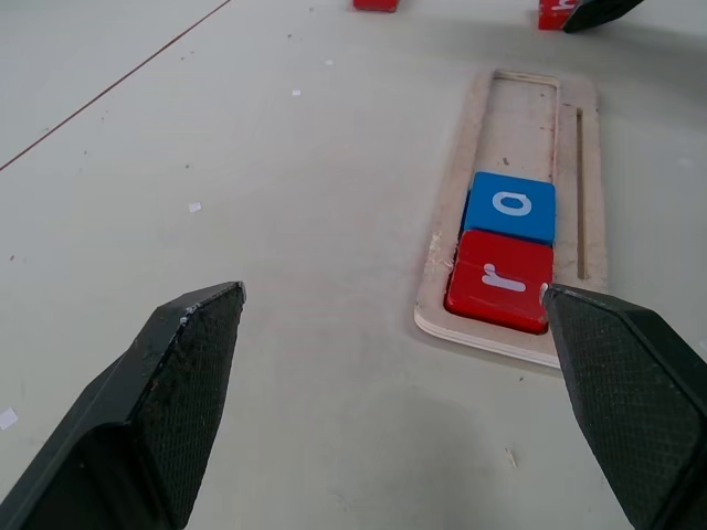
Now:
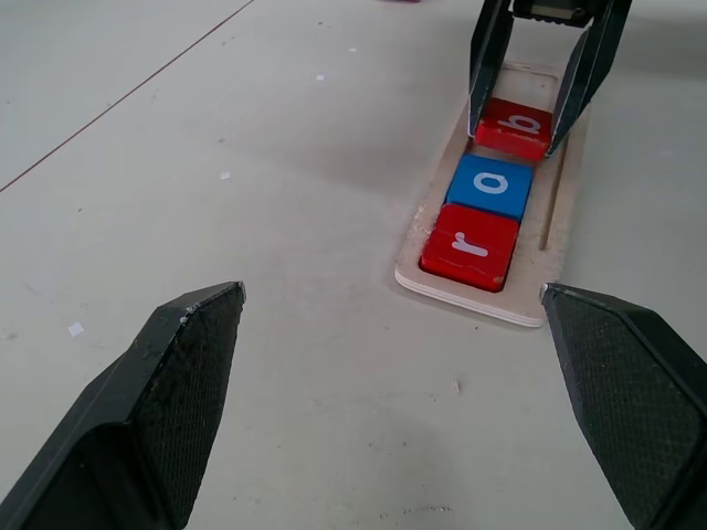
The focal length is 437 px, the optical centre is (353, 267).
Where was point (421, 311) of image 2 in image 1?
[454, 363]
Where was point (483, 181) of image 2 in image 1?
[503, 202]
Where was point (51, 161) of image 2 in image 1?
out of view
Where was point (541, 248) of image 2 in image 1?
[581, 277]
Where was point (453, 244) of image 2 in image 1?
[483, 278]
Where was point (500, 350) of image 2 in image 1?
[556, 406]
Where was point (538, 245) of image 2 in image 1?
[576, 273]
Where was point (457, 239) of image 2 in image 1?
[487, 272]
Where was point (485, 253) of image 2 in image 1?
[522, 287]
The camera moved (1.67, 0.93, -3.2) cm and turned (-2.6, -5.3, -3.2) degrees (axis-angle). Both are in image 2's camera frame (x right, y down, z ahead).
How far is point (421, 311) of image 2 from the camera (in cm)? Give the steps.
Match in image 1: (454, 363)
Lens distortion: small
With the camera's turn undone = (454, 363) rotated by (2.6, 5.3, 3.2) degrees = (491, 351)
Disparity in x = 491 − 421 = 70 px
Pixels from centre = 491 − 353 = 138 px
Depth = (focal length × move right − pixels from centre × move ahead) / disparity = (437 × 1.67 − 138 × (-3.2)) / 70 = (729.79 − (-441.6)) / 70 = 1171.39 / 70 = 16.7 cm
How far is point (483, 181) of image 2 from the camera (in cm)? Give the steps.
Match in image 1: (503, 202)
Lens distortion: small
With the camera's turn undone = (503, 202) rotated by (2.6, 5.3, 3.2) degrees = (555, 189)
Disparity in x = 555 − 483 = 72 px
Pixels from centre = 555 − 353 = 202 px
Depth = (focal length × move right − pixels from centre × move ahead) / disparity = (437 × 1.67 − 202 × (-3.2)) / 72 = (729.79 − (-646.4)) / 72 = 1376.19 / 72 = 19.1 cm
